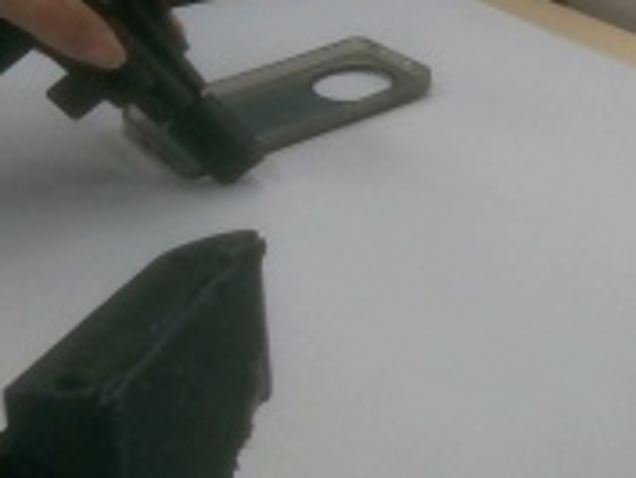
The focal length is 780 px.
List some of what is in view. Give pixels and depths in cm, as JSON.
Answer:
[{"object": "plate", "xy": [318, 91], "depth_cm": 48.2}]

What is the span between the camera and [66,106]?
1.161 ft

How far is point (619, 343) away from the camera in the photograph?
0.28m

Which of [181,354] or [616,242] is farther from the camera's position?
[616,242]

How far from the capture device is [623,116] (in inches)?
17.24

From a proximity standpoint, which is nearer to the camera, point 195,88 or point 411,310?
point 411,310

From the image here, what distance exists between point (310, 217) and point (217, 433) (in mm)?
285

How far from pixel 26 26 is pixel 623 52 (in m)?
0.42

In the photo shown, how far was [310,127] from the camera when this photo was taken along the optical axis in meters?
0.43

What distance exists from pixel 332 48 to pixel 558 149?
179mm

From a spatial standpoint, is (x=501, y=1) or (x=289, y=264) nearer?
(x=289, y=264)

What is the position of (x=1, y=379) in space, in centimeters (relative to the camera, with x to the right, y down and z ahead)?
(-10.4, 4.8, 29.6)

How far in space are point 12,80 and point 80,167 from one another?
12.1cm

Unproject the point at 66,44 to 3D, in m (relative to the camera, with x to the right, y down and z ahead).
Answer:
(-0.093, -0.074, 0.323)

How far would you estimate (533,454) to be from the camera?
245 mm

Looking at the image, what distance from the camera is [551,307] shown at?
11.97 inches

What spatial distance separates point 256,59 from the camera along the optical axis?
520 mm

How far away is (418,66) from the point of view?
0.48 m
